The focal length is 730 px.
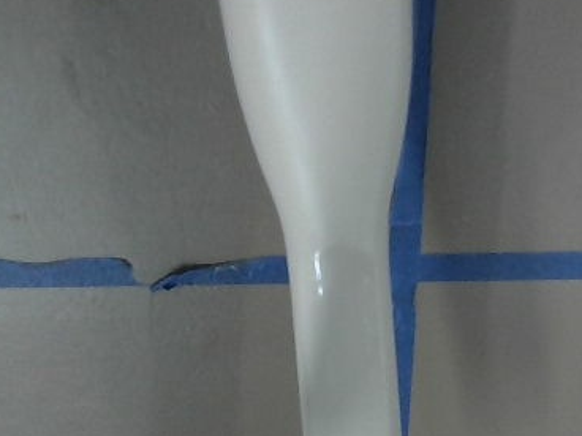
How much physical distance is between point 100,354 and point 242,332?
4.7 centimetres

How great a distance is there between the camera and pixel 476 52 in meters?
0.201

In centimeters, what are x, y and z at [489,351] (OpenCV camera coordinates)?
(6.6, 4.4, 23.9)

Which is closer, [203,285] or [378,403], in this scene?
[378,403]

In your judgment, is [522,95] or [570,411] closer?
[522,95]

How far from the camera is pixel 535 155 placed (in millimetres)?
213

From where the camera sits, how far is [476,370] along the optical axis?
0.793 feet

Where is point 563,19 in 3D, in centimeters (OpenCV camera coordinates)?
(7.3, -5.3, 19.8)

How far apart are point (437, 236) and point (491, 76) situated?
0.163 feet

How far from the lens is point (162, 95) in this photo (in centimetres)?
20.8

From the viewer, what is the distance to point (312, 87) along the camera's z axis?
15.2cm

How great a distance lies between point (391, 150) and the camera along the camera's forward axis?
0.158 metres

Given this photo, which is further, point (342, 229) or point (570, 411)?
point (570, 411)

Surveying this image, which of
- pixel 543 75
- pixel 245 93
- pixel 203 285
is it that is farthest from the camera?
pixel 203 285

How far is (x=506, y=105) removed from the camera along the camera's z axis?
8.15 inches

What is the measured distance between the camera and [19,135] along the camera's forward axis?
8.40 inches

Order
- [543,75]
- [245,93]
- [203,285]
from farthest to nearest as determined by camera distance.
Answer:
[203,285], [543,75], [245,93]

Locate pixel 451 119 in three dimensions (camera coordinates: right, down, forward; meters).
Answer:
(0.045, -0.028, 0.209)

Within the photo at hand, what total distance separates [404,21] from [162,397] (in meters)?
0.155

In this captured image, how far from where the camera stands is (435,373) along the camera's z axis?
24.3 centimetres

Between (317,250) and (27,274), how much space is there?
11.0cm

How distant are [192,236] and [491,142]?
0.093m

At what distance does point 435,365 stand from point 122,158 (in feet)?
0.393
